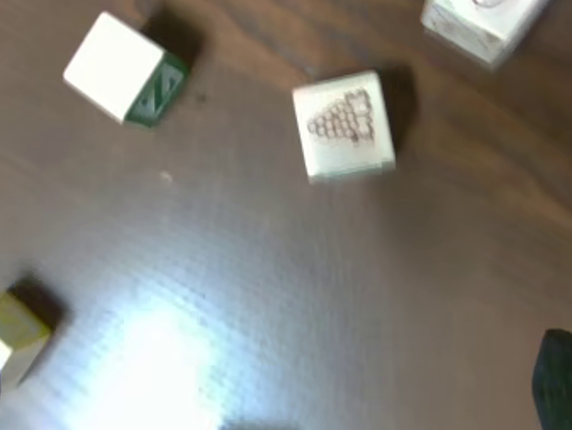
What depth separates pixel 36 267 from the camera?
0.24m

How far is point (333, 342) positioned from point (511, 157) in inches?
3.81

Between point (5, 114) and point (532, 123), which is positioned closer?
point (532, 123)

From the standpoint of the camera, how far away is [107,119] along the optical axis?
0.754 feet

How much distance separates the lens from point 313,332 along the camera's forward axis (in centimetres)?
22.0

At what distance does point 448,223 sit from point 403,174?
25mm

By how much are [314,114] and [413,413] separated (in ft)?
0.39

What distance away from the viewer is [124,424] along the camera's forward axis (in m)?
0.23

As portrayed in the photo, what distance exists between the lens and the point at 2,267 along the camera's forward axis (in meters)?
0.24

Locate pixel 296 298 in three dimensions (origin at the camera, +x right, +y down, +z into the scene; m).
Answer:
(0.004, 0.032, 0.220)

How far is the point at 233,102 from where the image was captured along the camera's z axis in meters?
0.22

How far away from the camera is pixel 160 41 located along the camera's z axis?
22.5 cm

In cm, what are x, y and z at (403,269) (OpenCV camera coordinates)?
(4.4, 2.0, 21.4)

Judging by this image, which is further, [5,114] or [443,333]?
[5,114]

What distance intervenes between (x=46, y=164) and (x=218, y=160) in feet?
0.26

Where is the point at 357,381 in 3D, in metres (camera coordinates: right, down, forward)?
(0.027, 0.064, 0.218)

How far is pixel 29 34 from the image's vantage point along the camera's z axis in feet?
0.77

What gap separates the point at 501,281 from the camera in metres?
0.21

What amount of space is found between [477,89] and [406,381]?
11.3cm

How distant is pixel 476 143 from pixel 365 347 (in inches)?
3.45
